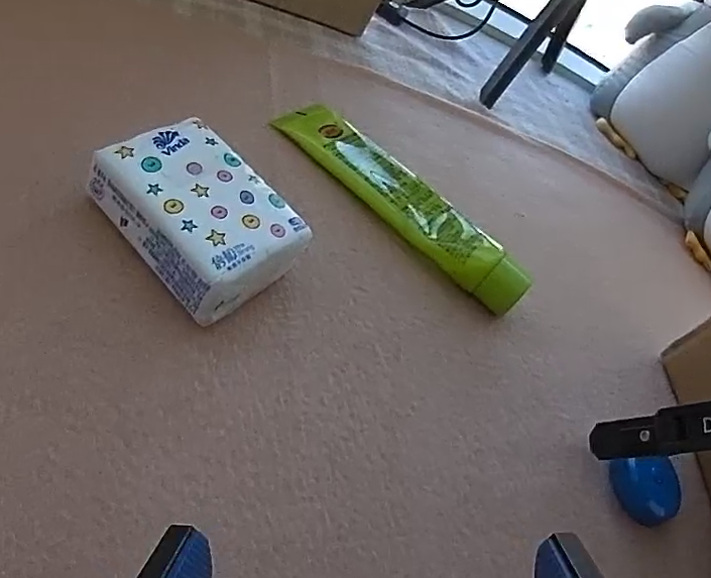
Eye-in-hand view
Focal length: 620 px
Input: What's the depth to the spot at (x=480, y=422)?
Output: around 258 millimetres
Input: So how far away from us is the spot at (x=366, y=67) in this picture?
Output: around 406 millimetres
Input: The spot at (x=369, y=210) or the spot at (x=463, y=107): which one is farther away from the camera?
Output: the spot at (x=463, y=107)
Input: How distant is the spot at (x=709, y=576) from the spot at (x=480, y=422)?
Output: around 175 millimetres
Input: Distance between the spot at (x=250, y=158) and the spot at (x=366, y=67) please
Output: around 160 millimetres
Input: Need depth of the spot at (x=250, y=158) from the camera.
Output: around 287 millimetres
